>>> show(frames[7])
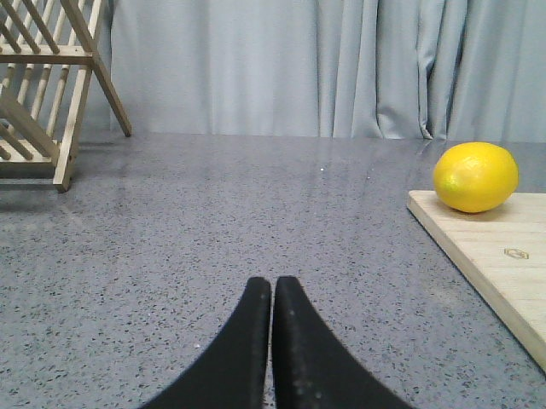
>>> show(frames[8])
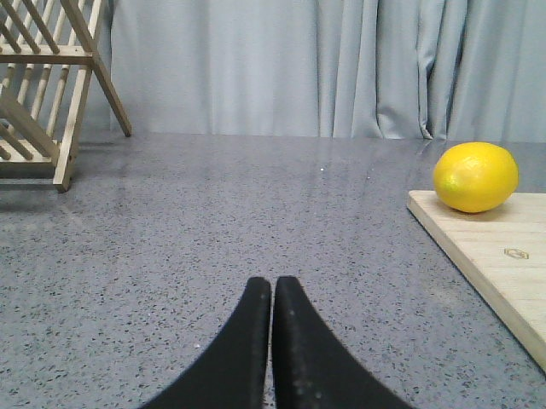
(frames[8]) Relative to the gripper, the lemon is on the right.
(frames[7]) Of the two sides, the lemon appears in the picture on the right.
